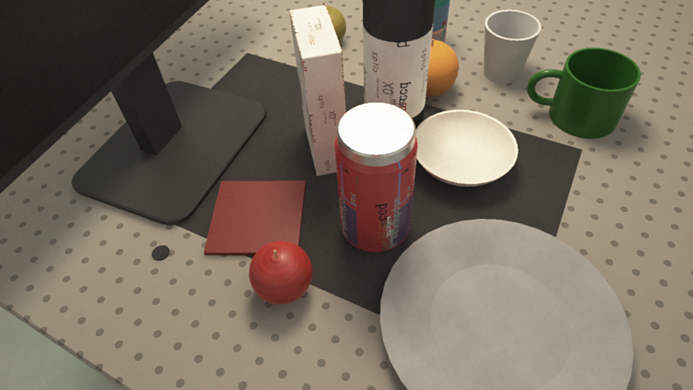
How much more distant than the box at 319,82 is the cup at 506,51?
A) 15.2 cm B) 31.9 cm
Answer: A
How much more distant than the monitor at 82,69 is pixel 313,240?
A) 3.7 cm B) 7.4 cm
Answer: B
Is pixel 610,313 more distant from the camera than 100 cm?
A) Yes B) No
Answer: B
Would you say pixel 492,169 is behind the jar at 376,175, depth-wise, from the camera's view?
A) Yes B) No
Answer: A
